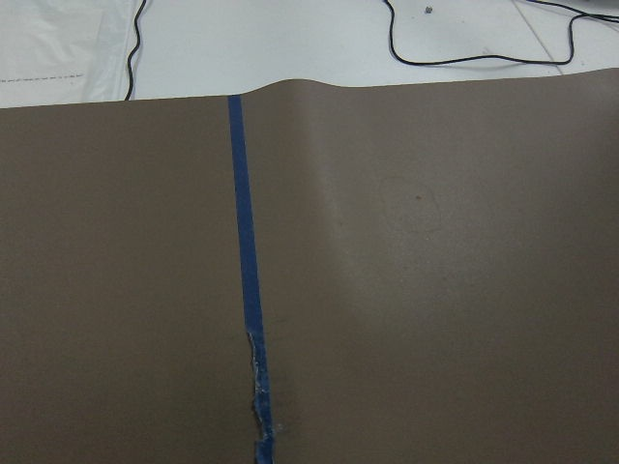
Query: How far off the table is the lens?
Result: Approximately 247 millimeters.
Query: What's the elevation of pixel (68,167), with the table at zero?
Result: Approximately 0 millimeters.
